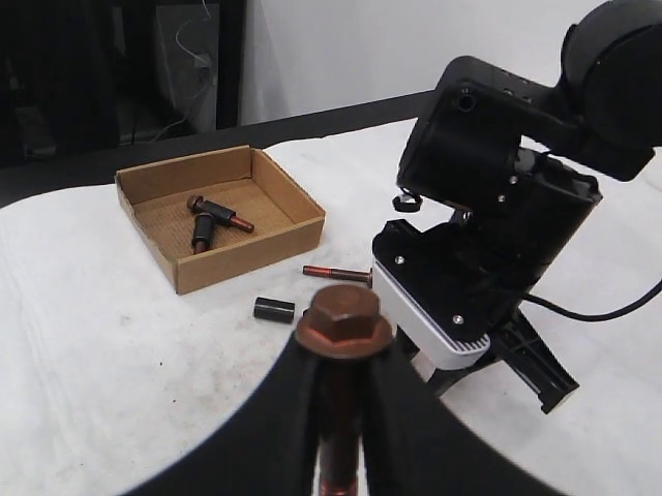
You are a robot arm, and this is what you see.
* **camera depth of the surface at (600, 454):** 0.386 m
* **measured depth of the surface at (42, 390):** 0.362 m
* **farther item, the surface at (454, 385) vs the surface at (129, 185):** the surface at (129, 185)
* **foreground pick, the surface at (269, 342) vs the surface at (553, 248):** the surface at (553, 248)
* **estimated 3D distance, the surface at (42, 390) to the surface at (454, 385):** 0.307 m
